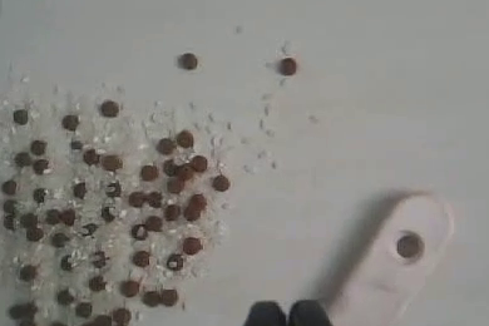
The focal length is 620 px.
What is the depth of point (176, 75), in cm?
29.7
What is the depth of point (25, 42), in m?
0.325
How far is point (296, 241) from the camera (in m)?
0.274
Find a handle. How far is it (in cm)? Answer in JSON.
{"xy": [393, 267], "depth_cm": 25.1}
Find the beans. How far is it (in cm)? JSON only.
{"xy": [105, 215], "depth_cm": 30.0}
